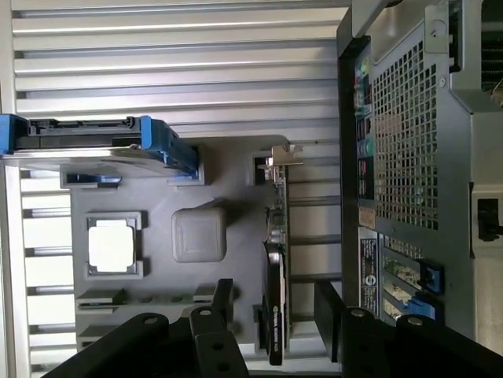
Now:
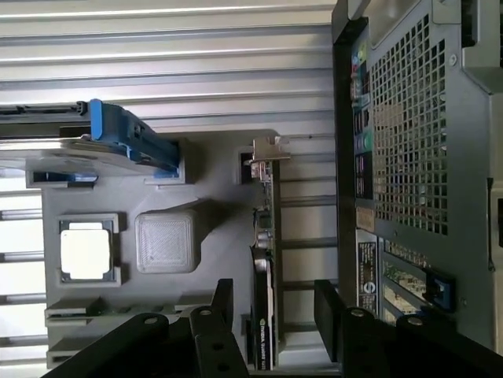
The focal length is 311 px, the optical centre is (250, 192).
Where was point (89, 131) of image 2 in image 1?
[138, 142]
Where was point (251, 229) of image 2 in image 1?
[263, 226]
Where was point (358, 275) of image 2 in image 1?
[360, 268]
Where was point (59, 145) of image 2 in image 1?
[108, 153]
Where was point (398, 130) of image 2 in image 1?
[396, 138]
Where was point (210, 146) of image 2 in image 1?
[225, 151]
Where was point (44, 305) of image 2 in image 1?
[71, 295]
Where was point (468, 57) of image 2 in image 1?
[455, 80]
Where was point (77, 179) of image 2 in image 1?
[102, 180]
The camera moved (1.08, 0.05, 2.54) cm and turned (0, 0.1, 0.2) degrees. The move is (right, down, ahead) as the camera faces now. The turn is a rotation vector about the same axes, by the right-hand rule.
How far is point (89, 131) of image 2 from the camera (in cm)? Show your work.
Match in image 1: (138, 142)
Lens distortion: small
Corrected for the turn = (138, 142) rotated by (0, -0.1, -0.2) degrees = (137, 142)
Parallax in x = 137 − 89 = 48 px
Pixels from centre = 137 − 250 = -113 px
Depth = (focal length × move right − pixels from centre × move ahead) ÷ parallax = (311 × 1.08 − (-113) × 2.54) ÷ 48 = (335.88 − (-287.02)) ÷ 48 = 622.9 ÷ 48 = 13.0 cm
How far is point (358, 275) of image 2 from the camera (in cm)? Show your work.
Match in image 1: (360, 268)
Lens distortion: small
Corrected for the turn = (360, 268) rotated by (0, -0.1, -0.2) degrees = (360, 268)
Parallax in y = 268 − 275 = -7 px, too small to triangulate
Depth by eye ≈ 27.1 cm
